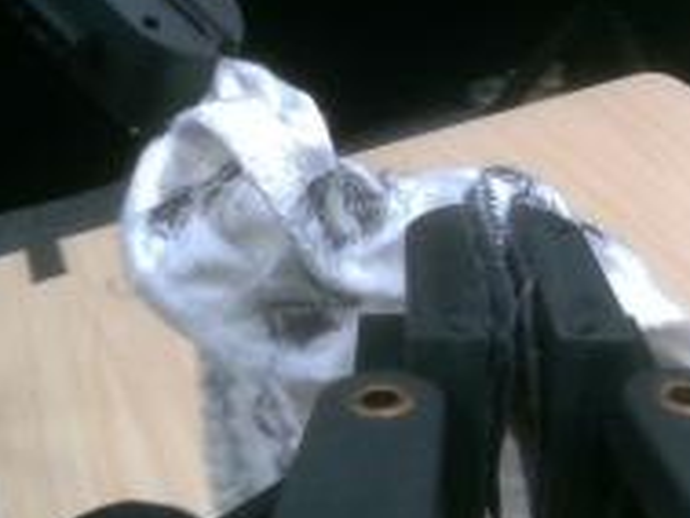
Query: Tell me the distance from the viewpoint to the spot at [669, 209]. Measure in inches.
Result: 21.4 in
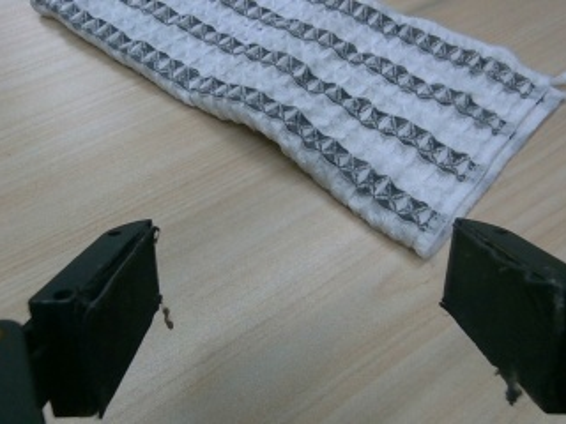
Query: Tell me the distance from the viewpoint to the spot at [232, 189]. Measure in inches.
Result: 6.7 in
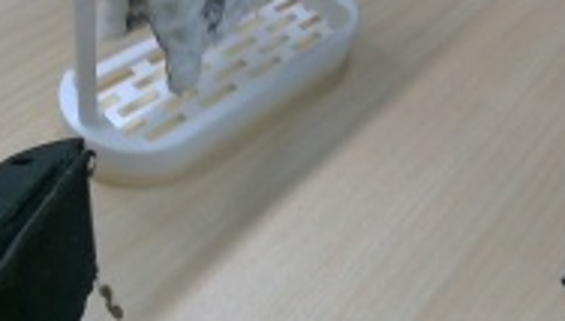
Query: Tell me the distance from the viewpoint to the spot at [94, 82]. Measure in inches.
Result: 9.6 in
